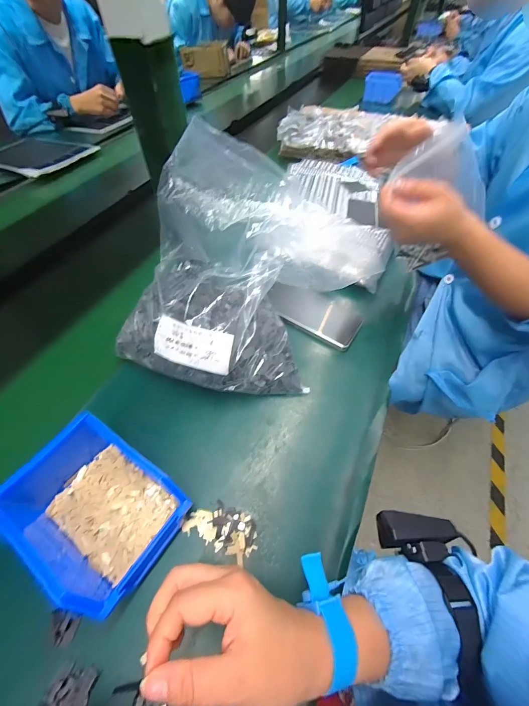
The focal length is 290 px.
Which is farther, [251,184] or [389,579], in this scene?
[251,184]

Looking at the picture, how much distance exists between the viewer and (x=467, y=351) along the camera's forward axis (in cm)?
59.7

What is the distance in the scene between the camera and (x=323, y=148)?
779mm

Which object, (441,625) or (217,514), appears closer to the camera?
(441,625)

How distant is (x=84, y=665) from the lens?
24.2 centimetres

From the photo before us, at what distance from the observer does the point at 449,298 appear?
2.099 ft

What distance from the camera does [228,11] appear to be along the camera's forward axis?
1.482 meters

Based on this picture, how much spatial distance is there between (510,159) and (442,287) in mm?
249

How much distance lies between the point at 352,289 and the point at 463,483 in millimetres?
904

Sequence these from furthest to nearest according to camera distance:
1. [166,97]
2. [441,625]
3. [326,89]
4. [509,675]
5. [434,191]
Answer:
[326,89]
[434,191]
[166,97]
[441,625]
[509,675]

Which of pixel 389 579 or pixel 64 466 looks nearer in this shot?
pixel 389 579

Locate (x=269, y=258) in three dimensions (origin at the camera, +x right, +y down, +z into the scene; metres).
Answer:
(0.006, -0.112, 0.344)

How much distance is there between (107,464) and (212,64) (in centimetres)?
176.1

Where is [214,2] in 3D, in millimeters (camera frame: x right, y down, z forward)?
(-249, -1748, 1440)

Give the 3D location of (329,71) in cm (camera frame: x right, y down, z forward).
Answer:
(32.5, -139.5, 143.3)

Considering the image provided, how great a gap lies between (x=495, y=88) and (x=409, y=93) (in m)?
0.343

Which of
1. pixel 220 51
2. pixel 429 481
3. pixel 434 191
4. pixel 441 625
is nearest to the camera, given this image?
pixel 441 625

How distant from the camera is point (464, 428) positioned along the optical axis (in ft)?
3.549

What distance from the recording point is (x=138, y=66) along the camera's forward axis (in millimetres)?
259

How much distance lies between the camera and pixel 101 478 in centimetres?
31.3

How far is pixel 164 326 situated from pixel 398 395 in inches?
20.78

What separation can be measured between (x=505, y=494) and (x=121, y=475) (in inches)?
46.88

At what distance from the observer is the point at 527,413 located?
1109 mm
